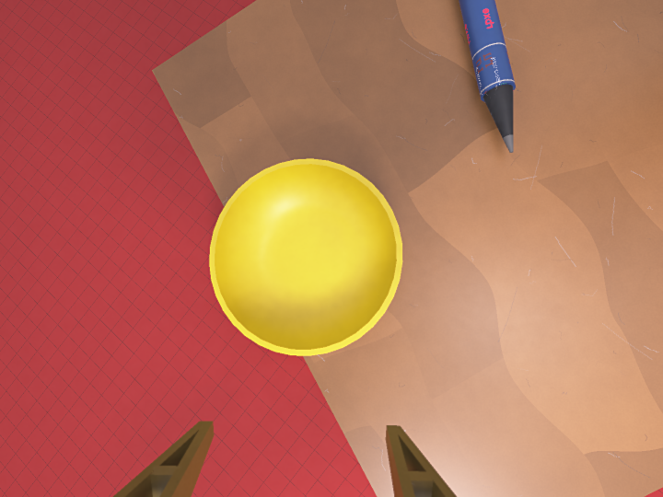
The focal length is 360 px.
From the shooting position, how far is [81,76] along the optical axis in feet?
0.871

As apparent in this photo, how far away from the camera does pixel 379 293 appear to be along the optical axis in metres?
0.192

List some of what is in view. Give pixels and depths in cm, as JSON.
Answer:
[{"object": "bowl", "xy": [306, 257], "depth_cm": 21.6}, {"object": "marker", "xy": [491, 63], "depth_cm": 19.9}]

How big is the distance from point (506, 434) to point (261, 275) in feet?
0.528

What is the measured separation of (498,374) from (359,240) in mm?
105

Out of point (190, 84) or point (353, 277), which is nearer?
point (353, 277)

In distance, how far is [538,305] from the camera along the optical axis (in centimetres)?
19.6

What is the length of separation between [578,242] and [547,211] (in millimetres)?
23

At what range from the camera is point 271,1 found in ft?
0.810

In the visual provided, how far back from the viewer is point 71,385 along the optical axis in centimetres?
23.6

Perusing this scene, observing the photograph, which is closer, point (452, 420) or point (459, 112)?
point (452, 420)

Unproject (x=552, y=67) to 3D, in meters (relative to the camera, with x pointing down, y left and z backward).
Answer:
(-0.106, -0.130, -0.211)

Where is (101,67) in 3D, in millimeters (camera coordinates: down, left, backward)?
(-133, 168, -263)

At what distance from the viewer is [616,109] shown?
0.664 ft

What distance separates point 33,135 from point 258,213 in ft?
0.635

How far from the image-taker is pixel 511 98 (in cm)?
19.9

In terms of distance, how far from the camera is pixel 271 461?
8.24 inches

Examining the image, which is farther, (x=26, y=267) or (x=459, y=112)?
(x=26, y=267)
